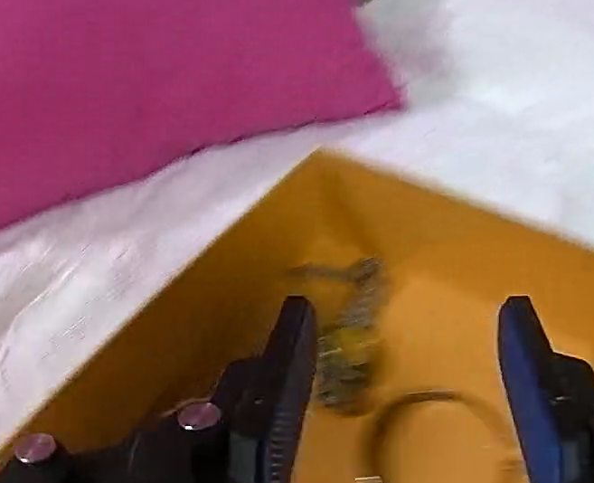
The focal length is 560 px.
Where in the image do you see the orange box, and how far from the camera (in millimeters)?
(585, 273), 210 millimeters

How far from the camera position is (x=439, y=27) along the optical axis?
0.467 metres

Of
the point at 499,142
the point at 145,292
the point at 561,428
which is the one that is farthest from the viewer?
the point at 499,142

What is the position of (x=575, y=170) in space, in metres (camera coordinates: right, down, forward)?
(0.197, -0.048, 0.358)

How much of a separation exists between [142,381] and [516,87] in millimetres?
396

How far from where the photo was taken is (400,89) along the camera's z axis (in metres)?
0.421

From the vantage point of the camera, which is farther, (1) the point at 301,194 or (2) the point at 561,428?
(1) the point at 301,194

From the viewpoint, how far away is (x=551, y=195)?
0.324m

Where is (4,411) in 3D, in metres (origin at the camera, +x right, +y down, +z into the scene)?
(-0.140, 0.082, 0.228)

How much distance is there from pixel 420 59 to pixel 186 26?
0.820 ft

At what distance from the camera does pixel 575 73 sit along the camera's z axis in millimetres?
428

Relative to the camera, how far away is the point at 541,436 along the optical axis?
7.8 centimetres

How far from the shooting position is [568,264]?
21.3 cm

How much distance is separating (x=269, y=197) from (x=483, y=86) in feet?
0.999

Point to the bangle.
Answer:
[436,459]

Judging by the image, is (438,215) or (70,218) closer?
(438,215)

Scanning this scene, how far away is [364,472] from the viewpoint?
0.204m

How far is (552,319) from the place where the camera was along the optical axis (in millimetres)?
237

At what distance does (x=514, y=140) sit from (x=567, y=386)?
0.339 meters
